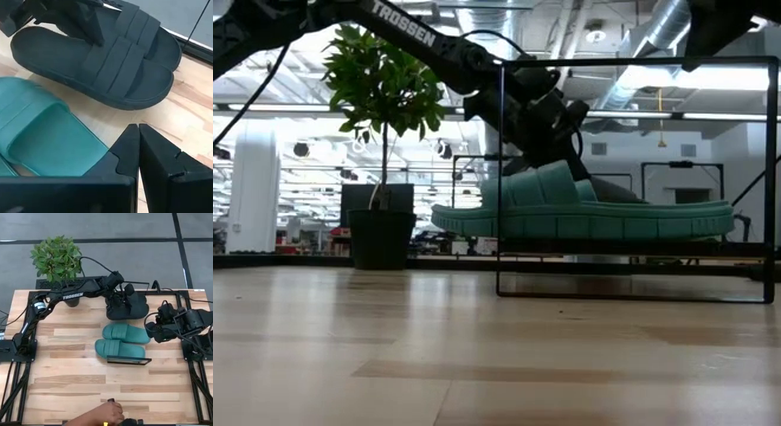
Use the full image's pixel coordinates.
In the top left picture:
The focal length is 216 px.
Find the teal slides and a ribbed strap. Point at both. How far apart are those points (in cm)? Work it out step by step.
Teal slides: pixel (4, 133), depth ≈ 25.5 cm
Ribbed strap: pixel (120, 54), depth ≈ 30.4 cm
Gap in the image plane ≈ 17.4 cm
Depth gap = 30.4 - 25.5 = 4.9 cm
Total distance = sqrt(gap in the image plane^2 + depth gap^2) = sqrt(17.4^2 + 4.9^2) = 18.1 cm
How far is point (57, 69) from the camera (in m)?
0.291
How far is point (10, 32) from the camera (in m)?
0.274
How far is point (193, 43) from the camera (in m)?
0.443
